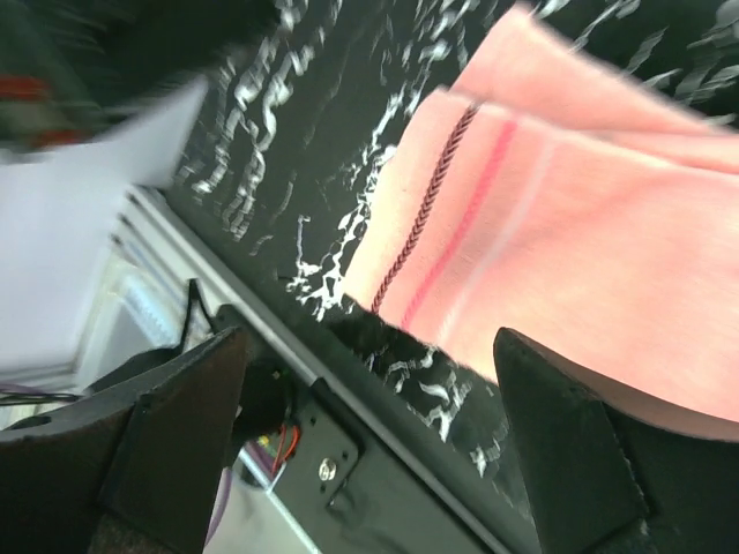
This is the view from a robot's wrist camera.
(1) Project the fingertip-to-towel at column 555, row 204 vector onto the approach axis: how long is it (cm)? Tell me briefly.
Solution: The towel: 12.2cm.
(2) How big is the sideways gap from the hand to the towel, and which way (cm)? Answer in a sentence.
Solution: I'd say 10.8cm to the right.
